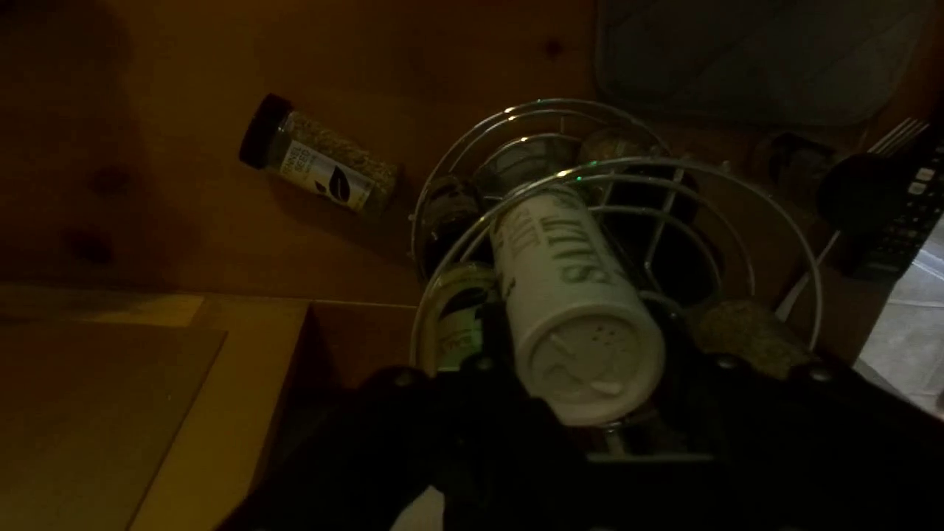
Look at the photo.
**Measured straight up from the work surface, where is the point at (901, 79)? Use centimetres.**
Measured up from the work surface, the point at (901, 79) is at 0.0 cm.

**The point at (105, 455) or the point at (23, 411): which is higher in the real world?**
Of the point at (105, 455) and the point at (23, 411), the point at (105, 455) is higher.

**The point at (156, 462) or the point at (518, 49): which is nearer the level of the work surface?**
The one that's lower is the point at (518, 49).

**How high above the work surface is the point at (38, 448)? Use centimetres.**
Measured up from the work surface, the point at (38, 448) is at 14.2 cm.

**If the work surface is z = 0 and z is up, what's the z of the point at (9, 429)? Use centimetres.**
The point at (9, 429) is 13.0 cm above the work surface.

